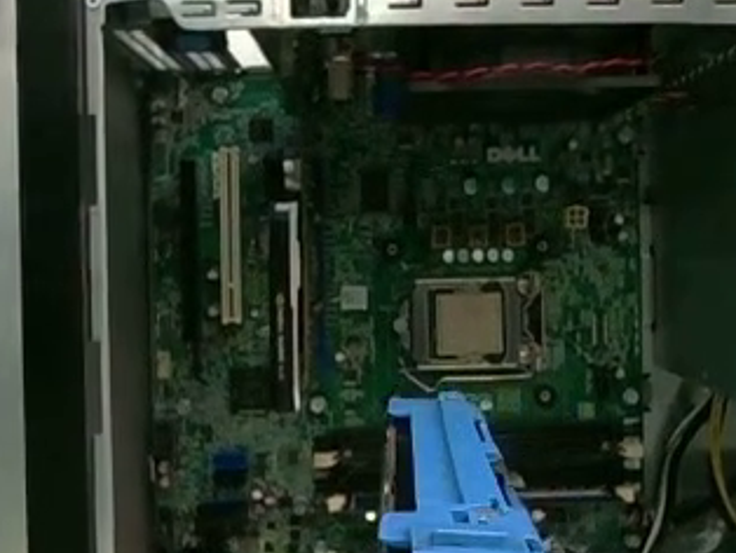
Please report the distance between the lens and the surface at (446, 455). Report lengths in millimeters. 202 mm.
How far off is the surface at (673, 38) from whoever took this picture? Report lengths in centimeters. 32 cm.
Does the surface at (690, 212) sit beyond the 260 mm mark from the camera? Yes.
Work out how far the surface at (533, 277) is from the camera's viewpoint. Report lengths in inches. 18 in.
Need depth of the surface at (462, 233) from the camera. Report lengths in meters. 0.46 m.
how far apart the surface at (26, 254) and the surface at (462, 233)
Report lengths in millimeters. 222 mm.
